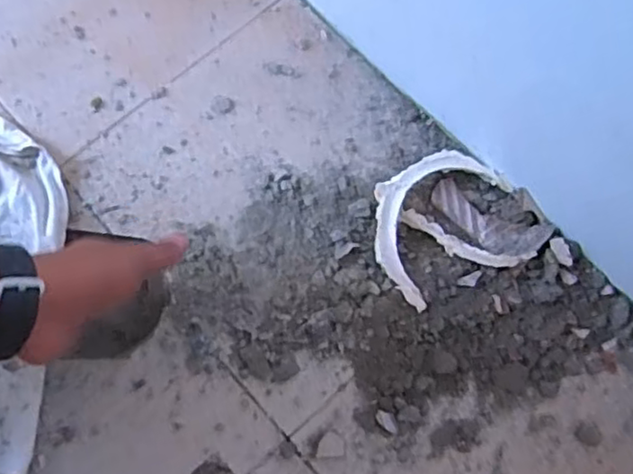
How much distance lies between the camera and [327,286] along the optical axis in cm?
55.5

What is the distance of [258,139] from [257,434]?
0.828 ft

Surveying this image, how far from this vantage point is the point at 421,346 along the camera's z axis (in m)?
0.542

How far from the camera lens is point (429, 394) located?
0.542 m

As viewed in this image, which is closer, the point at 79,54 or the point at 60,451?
the point at 60,451

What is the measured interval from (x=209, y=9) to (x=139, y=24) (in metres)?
0.066

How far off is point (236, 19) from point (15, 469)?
1.395ft

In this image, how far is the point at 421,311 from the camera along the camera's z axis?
1.786ft

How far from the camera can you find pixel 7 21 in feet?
2.012

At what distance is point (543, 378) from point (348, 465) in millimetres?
175

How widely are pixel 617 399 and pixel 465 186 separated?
0.717ft

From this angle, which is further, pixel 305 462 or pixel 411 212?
pixel 411 212

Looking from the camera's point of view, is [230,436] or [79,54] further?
[79,54]

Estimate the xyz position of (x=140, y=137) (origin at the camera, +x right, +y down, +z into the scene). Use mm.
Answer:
(-154, -87, 583)

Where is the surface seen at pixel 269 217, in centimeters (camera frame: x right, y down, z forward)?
(-4.0, -1.6, 56.9)

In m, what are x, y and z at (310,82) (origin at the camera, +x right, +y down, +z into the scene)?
(-0.005, -0.142, 0.612)

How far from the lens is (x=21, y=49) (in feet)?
1.990

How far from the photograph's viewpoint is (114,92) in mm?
598

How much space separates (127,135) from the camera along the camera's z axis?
23.00 inches

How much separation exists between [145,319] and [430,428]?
0.264 m

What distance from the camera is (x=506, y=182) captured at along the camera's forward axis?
0.581 meters
